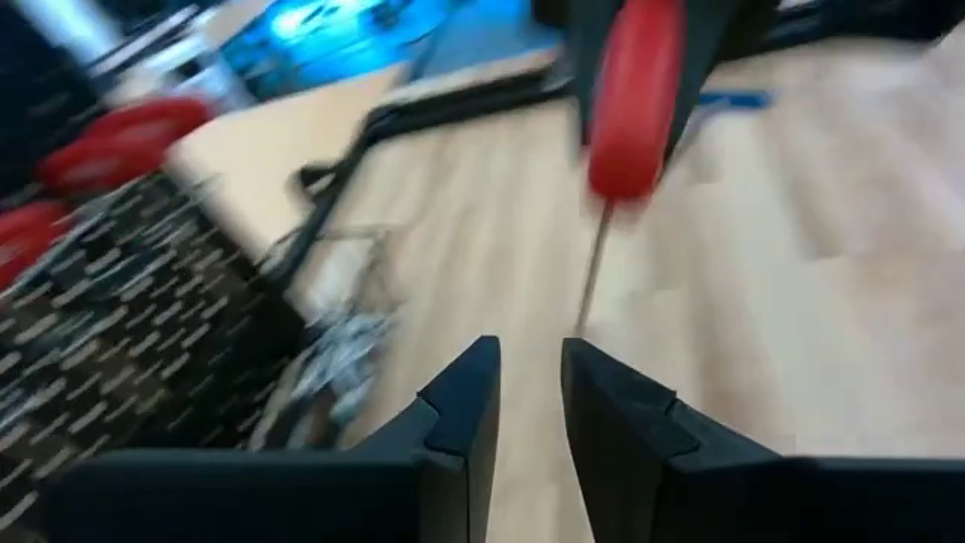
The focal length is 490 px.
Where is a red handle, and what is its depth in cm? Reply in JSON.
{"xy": [635, 104], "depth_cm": 11.8}
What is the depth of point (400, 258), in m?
0.523
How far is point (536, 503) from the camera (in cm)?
30.4
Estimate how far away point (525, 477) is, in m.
0.317
